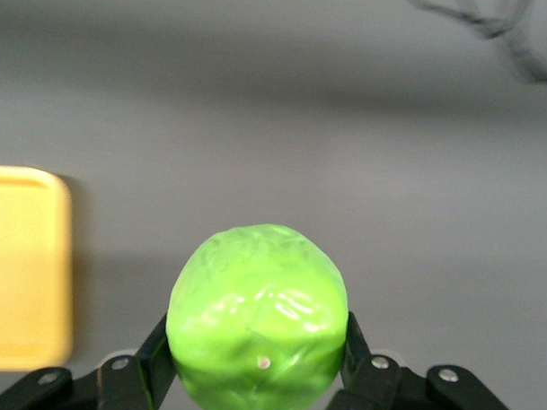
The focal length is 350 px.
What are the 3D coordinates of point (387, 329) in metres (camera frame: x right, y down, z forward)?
(0.170, 0.186, 0.513)

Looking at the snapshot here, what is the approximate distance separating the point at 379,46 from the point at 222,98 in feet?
0.767

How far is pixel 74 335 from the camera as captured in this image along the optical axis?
1.578 feet

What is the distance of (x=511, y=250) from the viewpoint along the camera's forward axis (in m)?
0.520

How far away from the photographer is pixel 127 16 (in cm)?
46.4

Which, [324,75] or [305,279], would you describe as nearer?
[305,279]

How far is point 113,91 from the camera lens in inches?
18.42

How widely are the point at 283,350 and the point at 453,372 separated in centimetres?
5.1

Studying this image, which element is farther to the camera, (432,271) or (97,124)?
(432,271)

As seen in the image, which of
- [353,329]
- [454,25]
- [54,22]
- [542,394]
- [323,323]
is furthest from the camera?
[542,394]

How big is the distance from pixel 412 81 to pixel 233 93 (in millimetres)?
255

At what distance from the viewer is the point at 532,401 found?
1.758ft

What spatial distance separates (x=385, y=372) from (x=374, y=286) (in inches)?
16.67

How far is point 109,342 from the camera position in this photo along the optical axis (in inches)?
19.10

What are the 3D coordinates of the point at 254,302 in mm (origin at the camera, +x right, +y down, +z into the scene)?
(-6, 30, 107)

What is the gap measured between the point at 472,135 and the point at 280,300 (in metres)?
0.509

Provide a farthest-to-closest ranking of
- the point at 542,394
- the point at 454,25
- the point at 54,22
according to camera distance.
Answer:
the point at 542,394 > the point at 454,25 > the point at 54,22

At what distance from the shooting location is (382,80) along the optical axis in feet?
1.615

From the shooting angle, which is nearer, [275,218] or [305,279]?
[305,279]

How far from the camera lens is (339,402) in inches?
3.38

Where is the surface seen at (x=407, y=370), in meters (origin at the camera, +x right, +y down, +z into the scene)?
(0.046, 0.057, 0.117)

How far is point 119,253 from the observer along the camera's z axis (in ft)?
1.573
